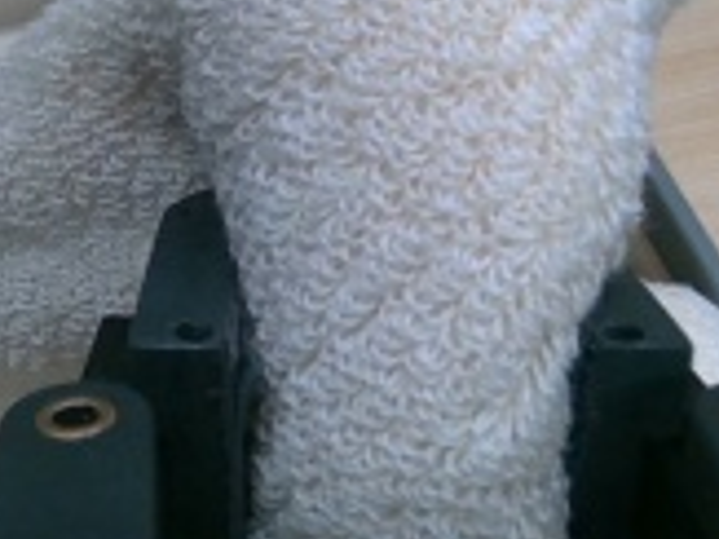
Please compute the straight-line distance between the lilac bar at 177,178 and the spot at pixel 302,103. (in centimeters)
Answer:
I can't tell, because I don't see any lilac bar.
Is there a white towel in this image? Write 1 for yes and 0 for no.
Answer:
1
